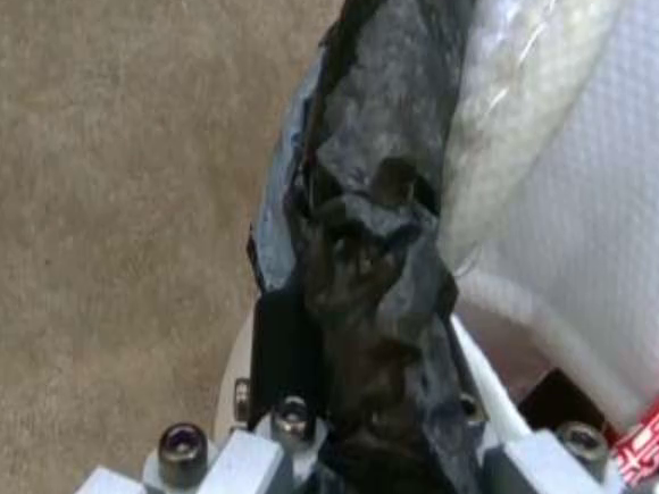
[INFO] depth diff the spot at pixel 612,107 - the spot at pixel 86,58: -29 cm
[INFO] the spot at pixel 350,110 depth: 10 cm
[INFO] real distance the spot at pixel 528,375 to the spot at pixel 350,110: 14 cm
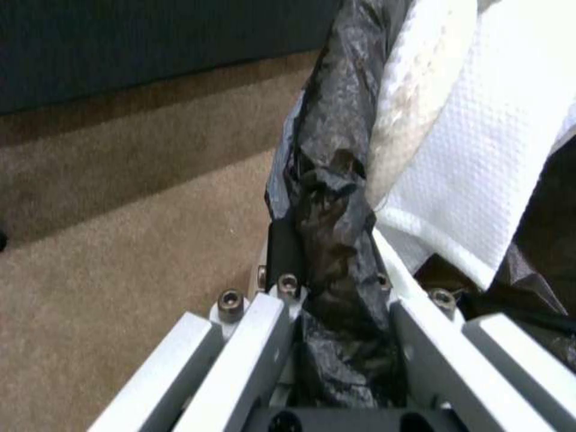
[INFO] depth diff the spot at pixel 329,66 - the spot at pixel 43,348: -24 cm
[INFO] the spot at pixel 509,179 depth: 15 cm
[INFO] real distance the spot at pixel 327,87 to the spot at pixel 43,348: 42 cm
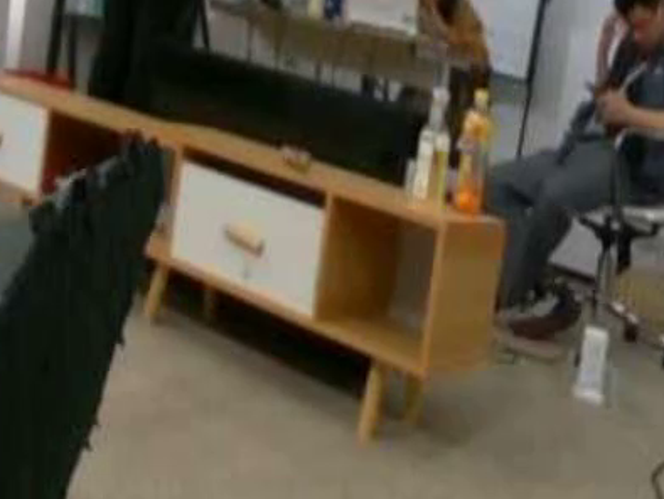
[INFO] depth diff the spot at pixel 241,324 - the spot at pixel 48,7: -197 cm
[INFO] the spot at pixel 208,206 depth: 201 cm
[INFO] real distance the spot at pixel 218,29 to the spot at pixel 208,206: 214 cm
